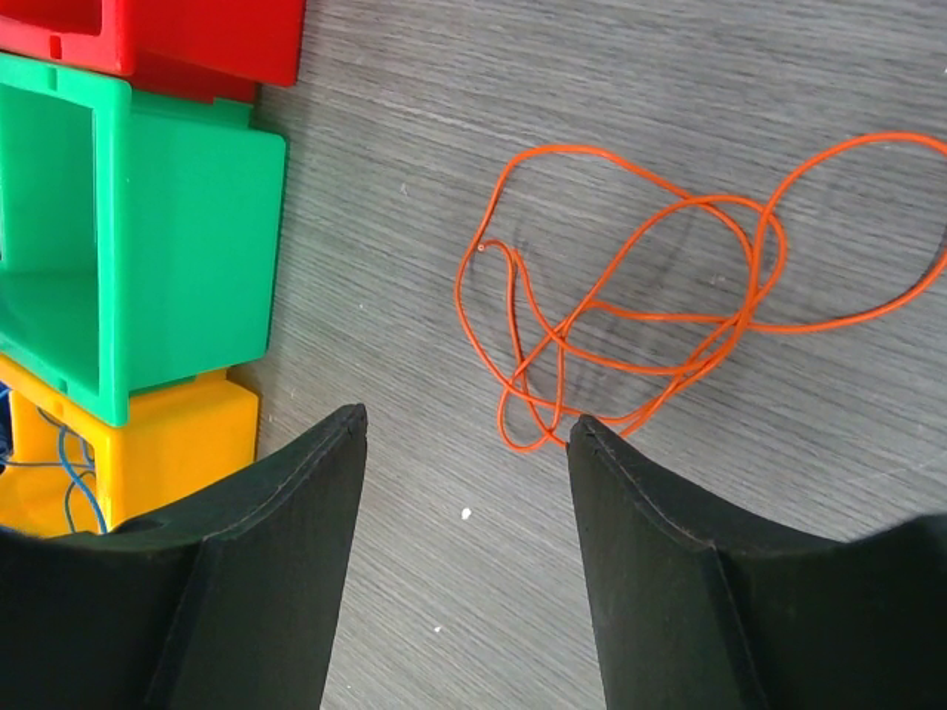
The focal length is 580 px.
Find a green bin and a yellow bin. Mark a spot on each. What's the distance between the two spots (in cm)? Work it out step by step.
Green bin: at (142, 198), depth ≈ 19.4 cm
Yellow bin: at (188, 435), depth ≈ 24.6 cm
Offset in the image plane ≈ 8.8 cm
Depth offset = 24.6 - 19.4 = 5.2 cm
Straight-line distance = sqrt(offset in the image plane^2 + depth offset^2) = sqrt(8.8^2 + 5.2^2) = 10.2 cm
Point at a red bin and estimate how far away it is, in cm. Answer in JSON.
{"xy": [204, 51], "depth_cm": 19.7}
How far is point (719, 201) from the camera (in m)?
0.169
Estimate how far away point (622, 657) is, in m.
0.094
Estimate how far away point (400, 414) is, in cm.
24.4
